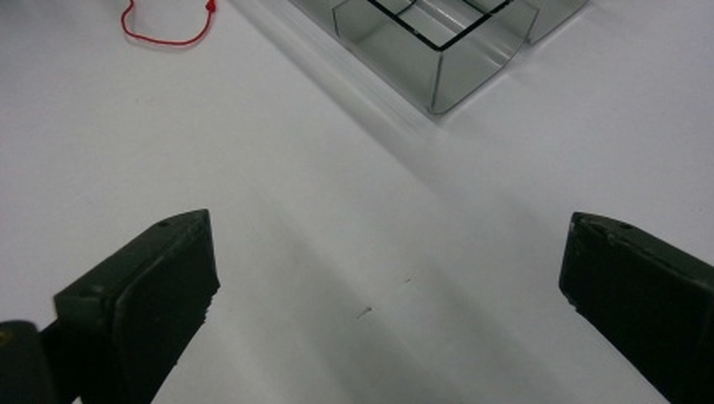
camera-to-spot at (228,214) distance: 15 cm
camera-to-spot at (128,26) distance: 20 cm
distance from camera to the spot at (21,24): 21 cm
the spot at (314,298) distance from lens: 14 cm
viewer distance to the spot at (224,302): 14 cm
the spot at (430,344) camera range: 13 cm
